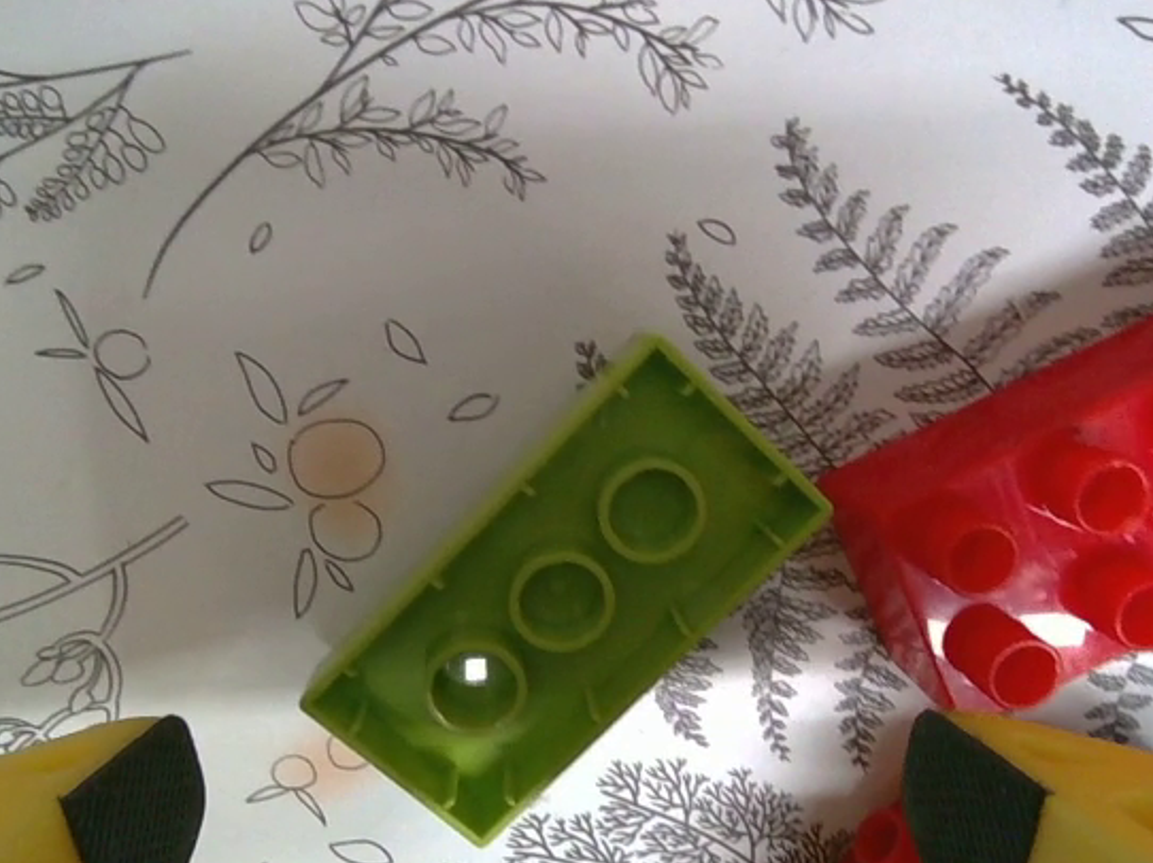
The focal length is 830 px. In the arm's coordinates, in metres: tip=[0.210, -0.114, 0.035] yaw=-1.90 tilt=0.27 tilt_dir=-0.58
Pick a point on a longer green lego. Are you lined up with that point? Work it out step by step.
Longer green lego: pixel (652, 511)
Where the gripper would land: (541, 687)
Gap right in the picture ≈ 0.014 m
Gap up in the picture ≈ 0.024 m
Picture right, in the arm's axes = (cos(yaw), sin(yaw)) = (cos(-1.90), sin(-1.90)) = (-0.323, -0.946)
Picture up, in the arm's axes = (-sin(yaw), cos(yaw)) = (0.946, -0.323)
Move = gap right × picture right + gap up × picture up = 0.014 × (-0.323, -0.946) + 0.024 × (0.946, -0.323) = (0.018, -0.021) m
Goal = tip + move = (0.210, -0.114) + (0.018, -0.021) = (0.228, -0.135) m
Length of the move = √(0.018² + (-0.021)²) = 0.028 m
Lined up (within 0.02 m)? 0.028 ≥ 0.02, so no
